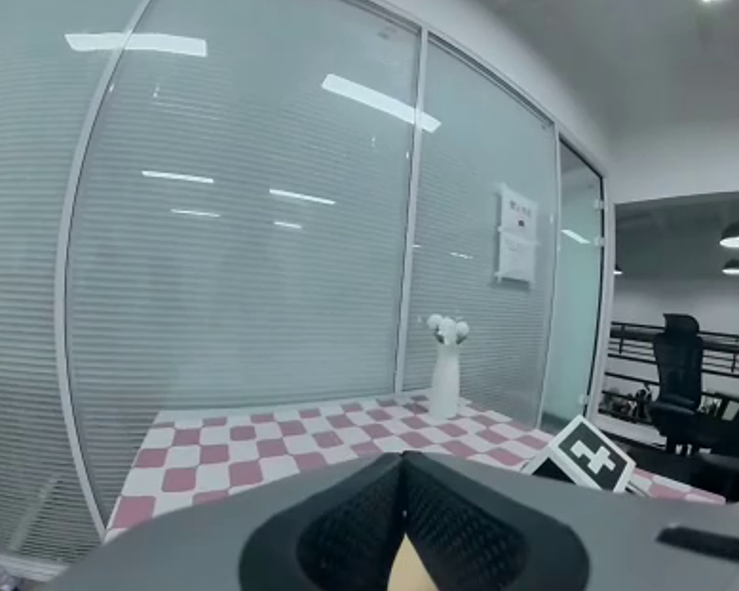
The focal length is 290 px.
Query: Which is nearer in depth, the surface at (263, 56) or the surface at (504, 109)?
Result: In this photo, of the surface at (263, 56) and the surface at (504, 109), the one closer to the camera is the surface at (263, 56).
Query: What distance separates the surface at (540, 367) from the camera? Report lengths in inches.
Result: The surface at (540, 367) sits 59.5in from the camera.
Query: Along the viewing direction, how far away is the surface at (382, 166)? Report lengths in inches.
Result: The depth of the surface at (382, 166) is 39.8in.
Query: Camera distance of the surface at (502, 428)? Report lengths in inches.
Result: The picture puts the surface at (502, 428) at a depth of 29.0in.
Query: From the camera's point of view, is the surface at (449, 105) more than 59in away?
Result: No.
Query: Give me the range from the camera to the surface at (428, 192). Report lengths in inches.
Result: The surface at (428, 192) lies at roughly 43.3in from the camera.
